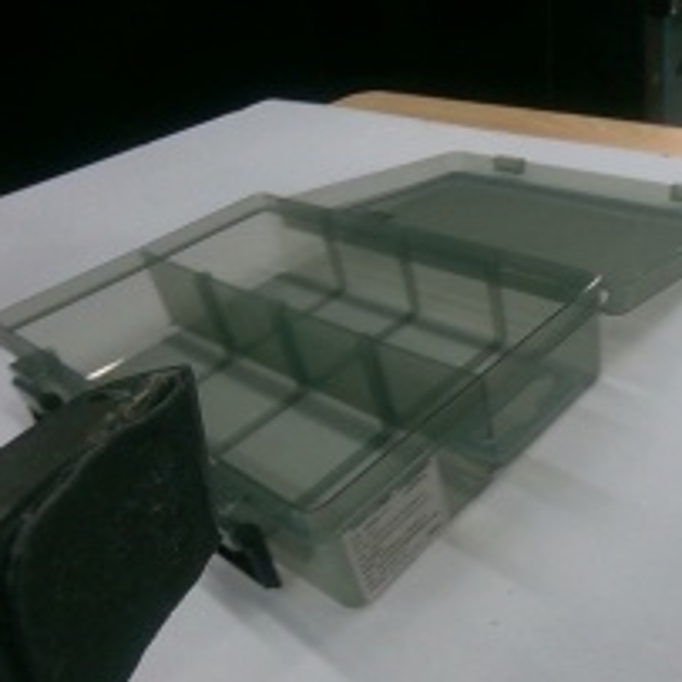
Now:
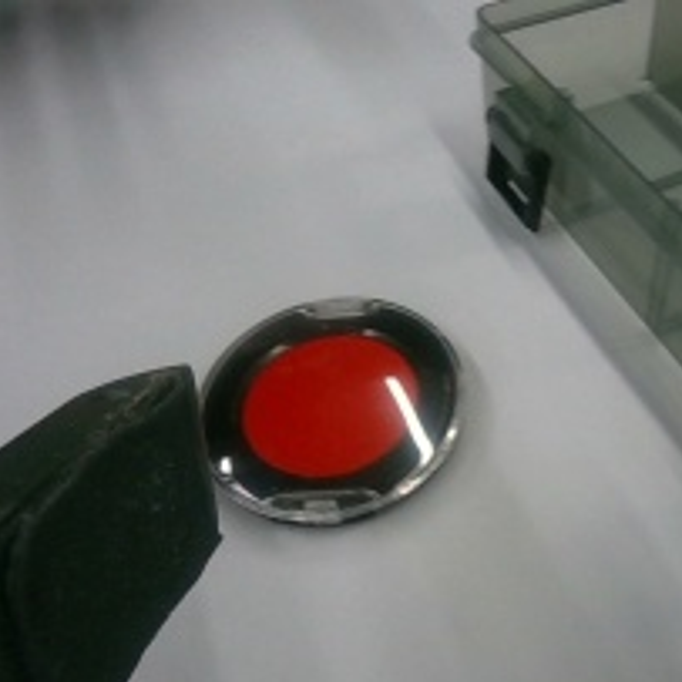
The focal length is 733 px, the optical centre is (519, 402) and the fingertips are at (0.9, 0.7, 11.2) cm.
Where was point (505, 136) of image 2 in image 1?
[25, 392]
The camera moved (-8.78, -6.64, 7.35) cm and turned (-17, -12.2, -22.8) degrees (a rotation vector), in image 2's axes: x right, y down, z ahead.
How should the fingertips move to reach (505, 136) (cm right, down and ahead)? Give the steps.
Match in image 1: (25, 392)
Lens distortion: small
Corrected for the turn = (25, 392) rotated by (17, 12.2, 22.8) degrees = (275, 25)
Disparity in x = 275 - 505 = -230 px
Pixels from centre = 275 - 519 = -244 px
Depth = (focal length · move right - pixels from centre · move ahead) / disparity = (733 · (-8.78) - (-244) · 7.35) / (-230) = (-6435.74 - (-1793.4)) / (-230) = -4642.34 / (-230) = 20.2 cm
Right of the camera = (x - centre x) · depth / focal length = (505 - 519) · 20.2 / 733 = -0.4 cm
Down from the camera = (y - centre y) · depth / focal length = (136 - 402) · 20.2 / 733 = -7.3 cm
From the fingertips = (right, down, depth) - fingertips = (-0.4, -7.3, 20.2) - (0.9, 0.7, 11.2) = (-1.3, -8.0, 9.0) cm
Between the fingers? no
